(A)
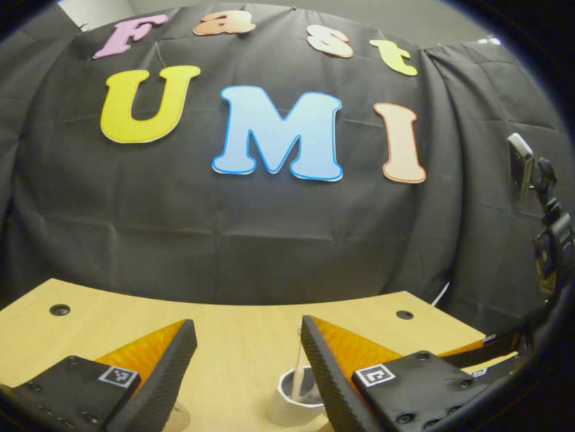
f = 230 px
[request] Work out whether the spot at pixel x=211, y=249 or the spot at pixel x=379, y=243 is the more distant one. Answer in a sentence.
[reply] Of the spot at pixel x=211, y=249 and the spot at pixel x=379, y=243, the more distant from the viewpoint is the spot at pixel x=379, y=243.
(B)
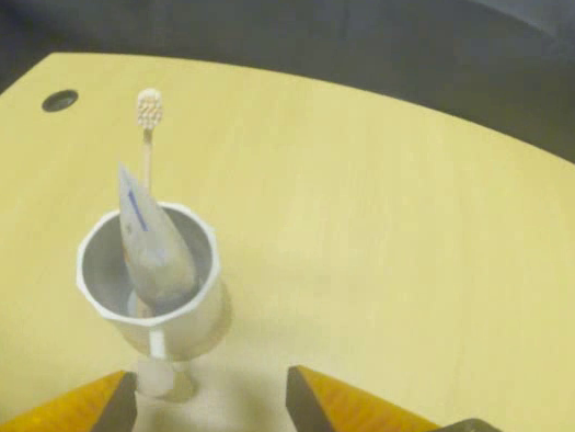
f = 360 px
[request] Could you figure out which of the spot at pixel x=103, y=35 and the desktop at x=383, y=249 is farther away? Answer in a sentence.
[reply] Between the spot at pixel x=103, y=35 and the desktop at x=383, y=249, the more distant from the lens is the spot at pixel x=103, y=35.
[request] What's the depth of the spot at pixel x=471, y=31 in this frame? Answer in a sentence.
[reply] Measured from the camera, the spot at pixel x=471, y=31 is 394 millimetres away.
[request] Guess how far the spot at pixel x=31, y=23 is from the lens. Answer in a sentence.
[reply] The distance between the lens and the spot at pixel x=31, y=23 is 473 millimetres.
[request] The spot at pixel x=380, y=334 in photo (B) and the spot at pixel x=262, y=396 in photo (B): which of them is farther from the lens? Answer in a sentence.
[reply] Seen from the camera, of the spot at pixel x=380, y=334 in photo (B) and the spot at pixel x=262, y=396 in photo (B) the further one is the spot at pixel x=380, y=334 in photo (B).
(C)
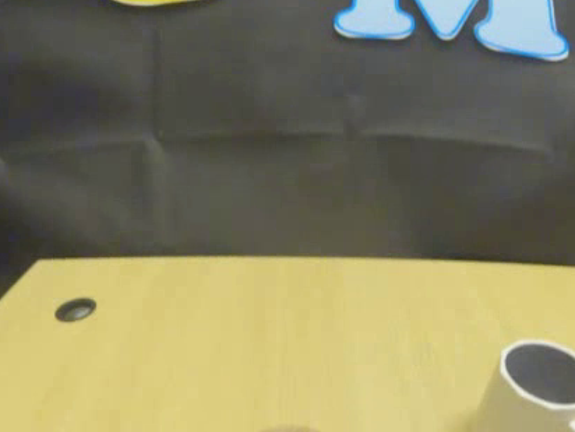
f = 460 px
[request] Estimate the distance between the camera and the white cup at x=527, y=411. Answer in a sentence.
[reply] The white cup at x=527, y=411 has a depth from the camera of 253 millimetres.
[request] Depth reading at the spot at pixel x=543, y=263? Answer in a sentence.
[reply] The estimated depth of the spot at pixel x=543, y=263 from the camera is 778 millimetres.
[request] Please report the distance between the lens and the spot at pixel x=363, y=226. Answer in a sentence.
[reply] The distance between the camera and the spot at pixel x=363, y=226 comes out to 793 millimetres.
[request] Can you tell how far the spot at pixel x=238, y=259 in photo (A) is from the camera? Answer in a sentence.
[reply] Looking through the camera, the spot at pixel x=238, y=259 in photo (A) is about 655 millimetres away.
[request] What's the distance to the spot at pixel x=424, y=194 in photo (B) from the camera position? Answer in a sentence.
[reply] In camera coordinates, the spot at pixel x=424, y=194 in photo (B) has a depth of 367 millimetres.
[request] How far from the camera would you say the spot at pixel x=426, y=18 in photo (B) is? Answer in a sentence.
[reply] The z-distance from the camera to the spot at pixel x=426, y=18 in photo (B) is 407 millimetres.
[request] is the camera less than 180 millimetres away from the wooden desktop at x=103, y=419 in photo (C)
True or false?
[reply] False
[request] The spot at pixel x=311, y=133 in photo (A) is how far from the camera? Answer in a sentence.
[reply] Relative to the camera, the spot at pixel x=311, y=133 in photo (A) sits at a depth of 685 millimetres.
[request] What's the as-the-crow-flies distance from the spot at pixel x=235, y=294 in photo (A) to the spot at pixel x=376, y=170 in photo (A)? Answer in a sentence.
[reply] The estimated distance from the spot at pixel x=376, y=170 in photo (A) to the spot at pixel x=235, y=294 in photo (A) is 664 millimetres.
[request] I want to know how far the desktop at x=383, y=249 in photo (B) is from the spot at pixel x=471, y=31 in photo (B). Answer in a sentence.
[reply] The vector from the desktop at x=383, y=249 in photo (B) to the spot at pixel x=471, y=31 in photo (B) has a length of 388 millimetres.
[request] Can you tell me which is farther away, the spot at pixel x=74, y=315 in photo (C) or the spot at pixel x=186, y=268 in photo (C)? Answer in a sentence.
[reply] Of the pair the spot at pixel x=74, y=315 in photo (C) and the spot at pixel x=186, y=268 in photo (C), the one farther out is the spot at pixel x=186, y=268 in photo (C).
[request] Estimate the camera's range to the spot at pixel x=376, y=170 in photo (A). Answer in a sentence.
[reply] In camera coordinates, the spot at pixel x=376, y=170 in photo (A) has a depth of 732 millimetres.
